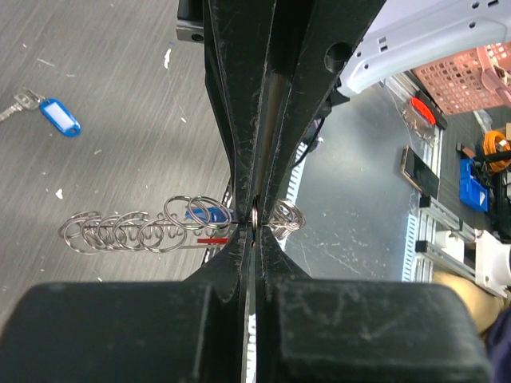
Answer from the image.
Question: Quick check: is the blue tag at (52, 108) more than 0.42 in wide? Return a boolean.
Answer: True

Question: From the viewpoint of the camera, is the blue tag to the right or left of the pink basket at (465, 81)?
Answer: Left.

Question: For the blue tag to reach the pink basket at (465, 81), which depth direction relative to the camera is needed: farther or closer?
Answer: Farther.

